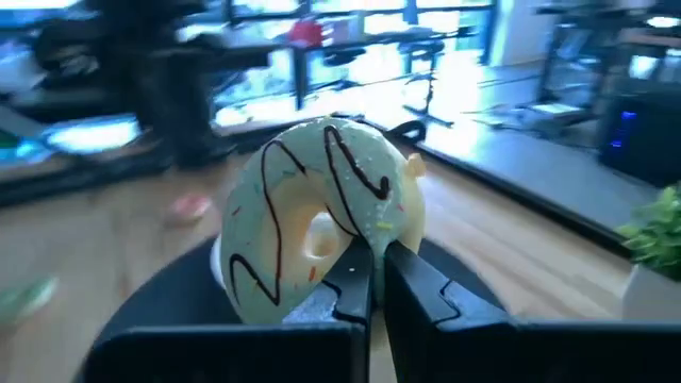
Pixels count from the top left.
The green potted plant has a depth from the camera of 29 cm.
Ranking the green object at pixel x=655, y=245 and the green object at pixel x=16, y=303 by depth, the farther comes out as the green object at pixel x=16, y=303.
